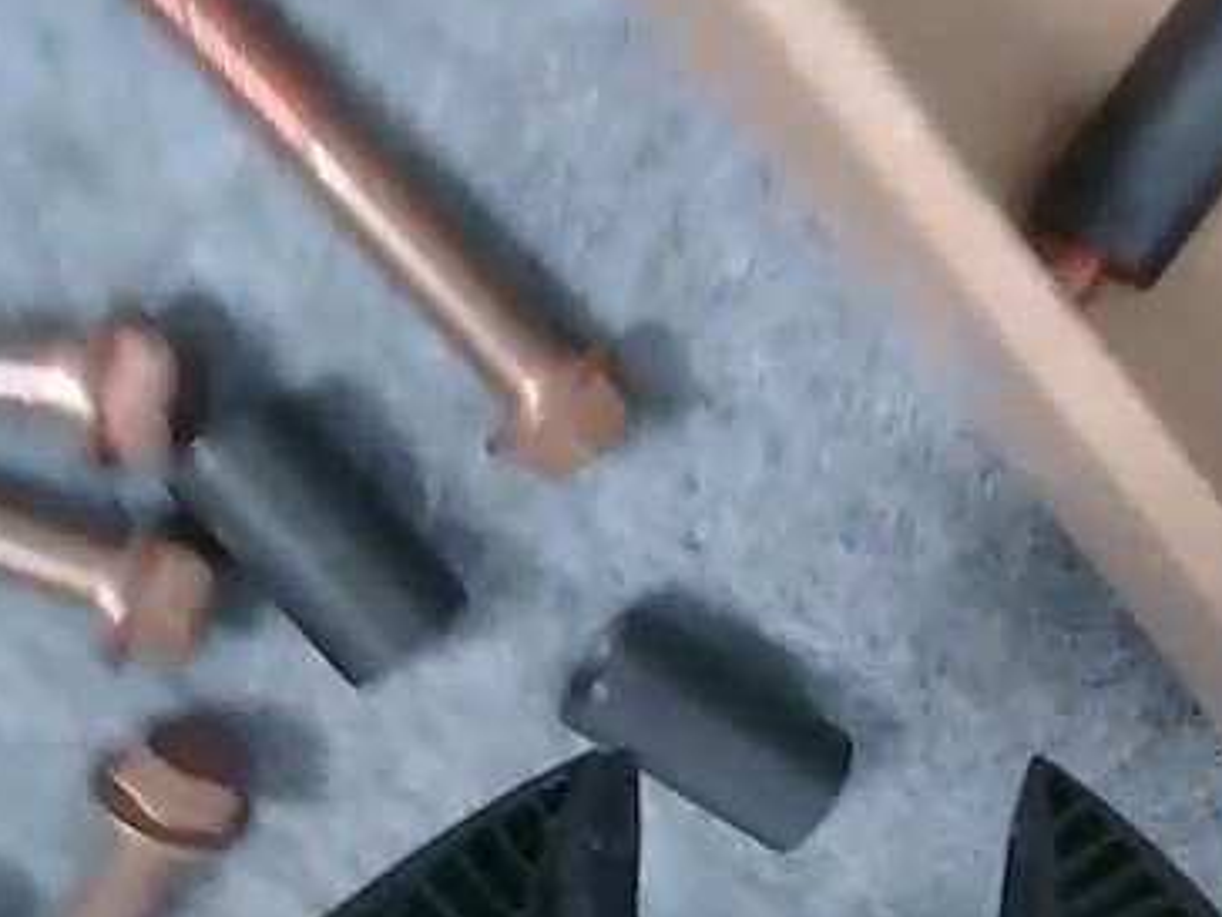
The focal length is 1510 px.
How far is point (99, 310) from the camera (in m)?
0.179
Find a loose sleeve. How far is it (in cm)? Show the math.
Location: (706, 723)
Endpoints: (603, 642), (843, 789)
Size in the image = √((843 − 603)² + (789 − 642)²) = 281 px
Actual size ≈ 3.6 cm
Distance from the camera = focal length × actual size ÷ size in the image = 1510 × 3.6 ÷ 281 = 19.3 cm
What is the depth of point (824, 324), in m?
0.192
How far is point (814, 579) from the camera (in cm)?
20.1
